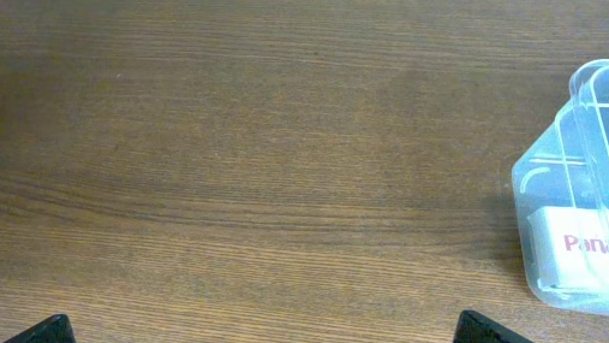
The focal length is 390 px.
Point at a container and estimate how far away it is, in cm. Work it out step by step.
Position in the image: (569, 217)
Edge pixels: (581, 67), (581, 309)
Span in the image = 309 - 67 = 242 px
Real span ~ 15.7 cm
Depth = focal length * real span / span in the image = 390 * 15.7 / 242 = 25.3 cm
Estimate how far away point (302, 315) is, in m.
0.28
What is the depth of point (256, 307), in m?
0.28
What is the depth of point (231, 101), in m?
0.36
